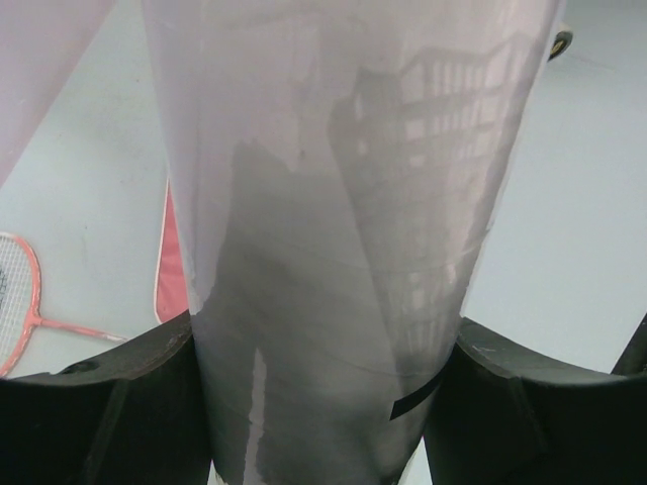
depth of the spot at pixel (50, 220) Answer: Depth: 49.5 centimeters.
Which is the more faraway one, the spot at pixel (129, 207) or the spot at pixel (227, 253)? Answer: The spot at pixel (129, 207), it's more distant.
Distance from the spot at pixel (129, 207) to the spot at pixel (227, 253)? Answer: About 43.8 centimeters, straight-line.
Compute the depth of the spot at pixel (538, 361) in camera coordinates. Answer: 7.7 centimeters or so.
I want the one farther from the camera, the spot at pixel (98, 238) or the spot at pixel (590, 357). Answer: The spot at pixel (98, 238), by depth.
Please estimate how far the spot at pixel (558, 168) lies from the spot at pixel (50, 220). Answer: approx 56.2 centimeters
